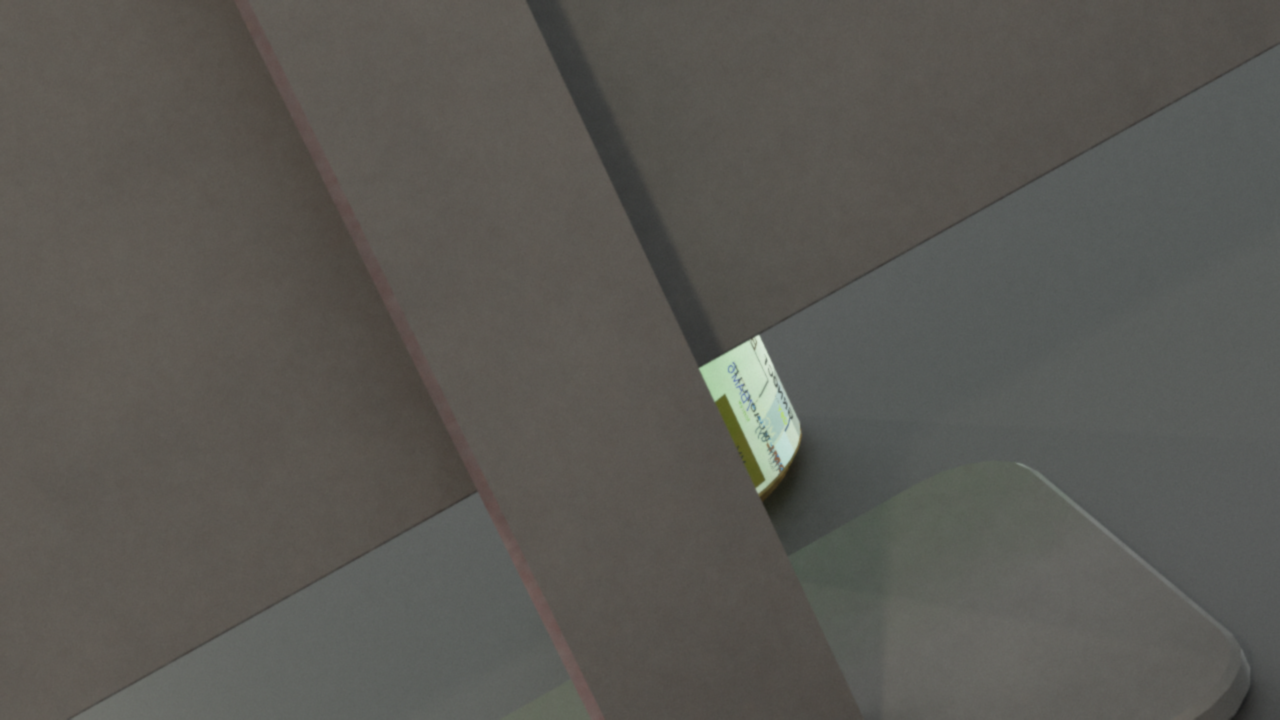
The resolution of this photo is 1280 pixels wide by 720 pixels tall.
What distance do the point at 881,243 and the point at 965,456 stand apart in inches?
6.18

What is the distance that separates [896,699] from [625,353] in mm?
127

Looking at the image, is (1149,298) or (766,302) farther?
(1149,298)

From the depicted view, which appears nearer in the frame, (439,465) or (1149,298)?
(439,465)

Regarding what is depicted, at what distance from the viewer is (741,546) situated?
1.25m

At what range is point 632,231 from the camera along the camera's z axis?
47.91 inches

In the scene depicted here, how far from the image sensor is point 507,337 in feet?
3.99

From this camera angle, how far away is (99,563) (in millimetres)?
1229

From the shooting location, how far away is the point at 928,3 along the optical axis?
125.2cm

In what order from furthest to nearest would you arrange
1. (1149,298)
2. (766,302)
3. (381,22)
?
(1149,298) → (766,302) → (381,22)

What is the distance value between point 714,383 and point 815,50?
0.620 ft

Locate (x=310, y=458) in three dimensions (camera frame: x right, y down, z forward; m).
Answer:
(-0.075, 0.023, 1.238)

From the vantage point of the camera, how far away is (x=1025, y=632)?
51.18 inches

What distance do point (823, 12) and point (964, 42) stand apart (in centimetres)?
3.6

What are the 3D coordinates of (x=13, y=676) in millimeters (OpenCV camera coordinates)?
(-142, 72, 1231)

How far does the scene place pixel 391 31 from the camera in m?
1.18

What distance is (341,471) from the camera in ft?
4.07

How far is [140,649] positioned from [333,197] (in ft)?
0.38

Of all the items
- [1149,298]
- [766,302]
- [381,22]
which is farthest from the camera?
[1149,298]

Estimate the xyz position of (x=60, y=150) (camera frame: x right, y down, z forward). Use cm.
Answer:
(-12.8, -4.6, 119.7)

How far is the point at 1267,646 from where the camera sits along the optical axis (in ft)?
4.16

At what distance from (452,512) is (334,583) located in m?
0.04
